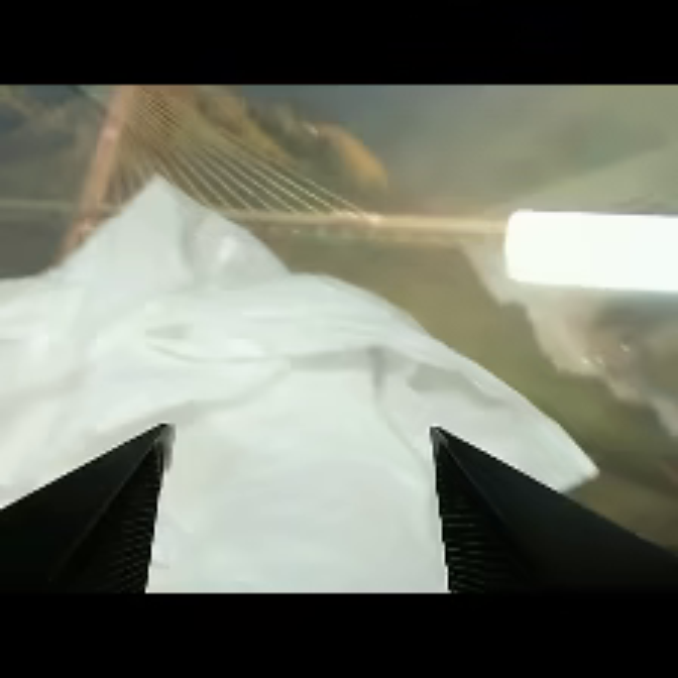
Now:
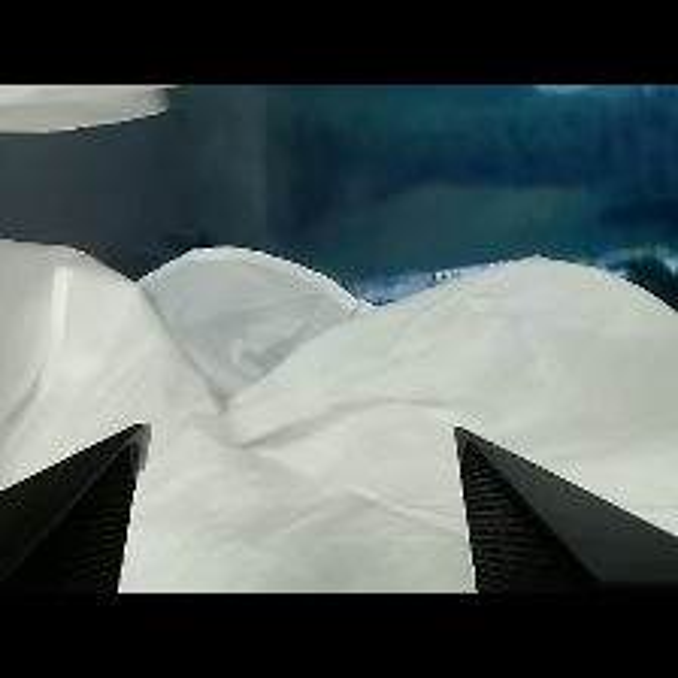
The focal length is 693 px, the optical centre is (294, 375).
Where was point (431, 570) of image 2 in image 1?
out of view
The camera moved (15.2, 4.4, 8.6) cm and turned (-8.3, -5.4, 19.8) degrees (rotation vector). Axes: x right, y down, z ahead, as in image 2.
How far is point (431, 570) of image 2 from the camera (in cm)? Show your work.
Match in image 1: out of view, so can't triangulate
Estimated depth: about 30.1 cm
